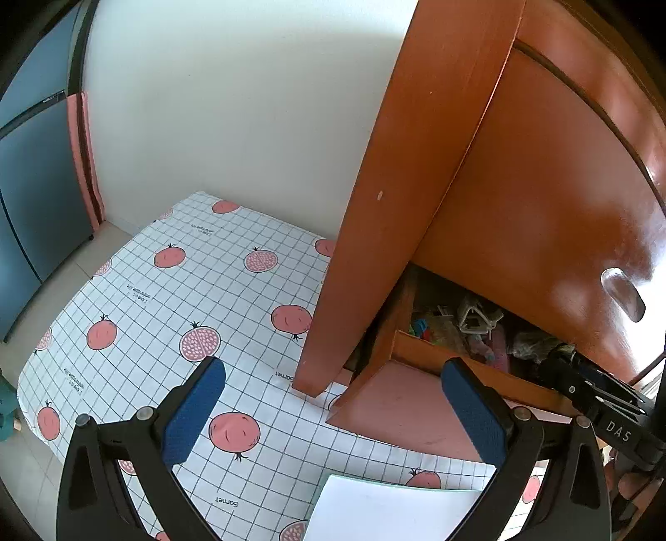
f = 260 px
Does the photo show a pomegranate-print cloth?
yes
Find a cabinet and give the pixel.
[416, 167]
